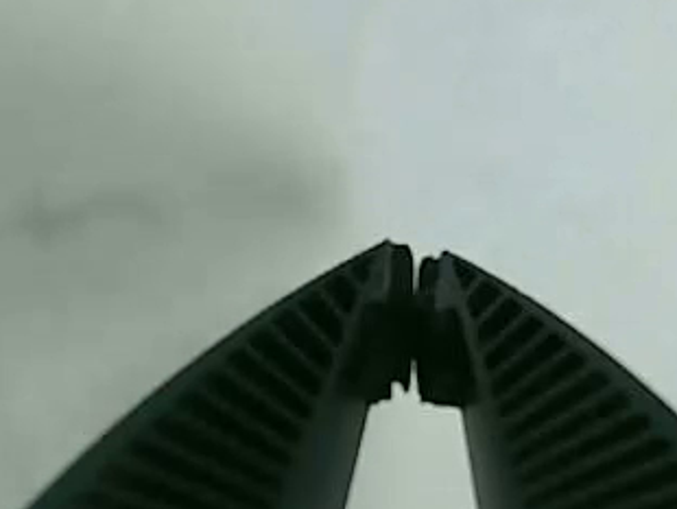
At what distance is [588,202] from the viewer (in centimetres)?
14.9

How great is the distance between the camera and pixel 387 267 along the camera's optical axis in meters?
0.12

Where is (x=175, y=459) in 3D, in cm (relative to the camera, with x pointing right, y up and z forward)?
(-1.5, -1.9, 9.9)

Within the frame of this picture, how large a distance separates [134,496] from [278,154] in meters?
0.06

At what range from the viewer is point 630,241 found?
0.15 metres

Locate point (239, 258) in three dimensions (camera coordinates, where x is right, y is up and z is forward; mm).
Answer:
(-14, 0, 147)

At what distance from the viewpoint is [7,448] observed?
15.3cm

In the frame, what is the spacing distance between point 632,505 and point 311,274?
0.07 metres

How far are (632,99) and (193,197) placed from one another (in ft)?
0.22

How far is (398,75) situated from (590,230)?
0.04 meters

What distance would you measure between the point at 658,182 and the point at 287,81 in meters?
0.06

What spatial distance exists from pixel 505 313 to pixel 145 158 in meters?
0.06

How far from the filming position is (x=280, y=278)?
0.489ft

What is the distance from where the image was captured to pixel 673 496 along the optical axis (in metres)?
0.09

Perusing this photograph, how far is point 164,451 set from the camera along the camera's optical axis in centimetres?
10.0

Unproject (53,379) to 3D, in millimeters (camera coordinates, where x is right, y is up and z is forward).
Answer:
(-40, -17, 151)

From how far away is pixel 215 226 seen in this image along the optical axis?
0.478 feet

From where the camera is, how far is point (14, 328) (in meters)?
0.15
